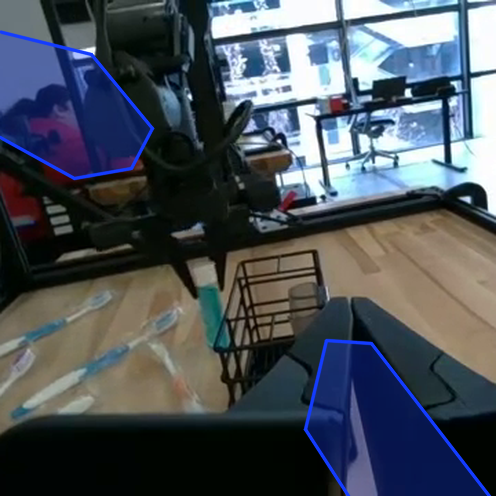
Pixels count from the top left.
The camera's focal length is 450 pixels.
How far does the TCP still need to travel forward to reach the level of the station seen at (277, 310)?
Around 36.3 cm to go.
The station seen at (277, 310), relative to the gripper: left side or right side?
Left, I think.
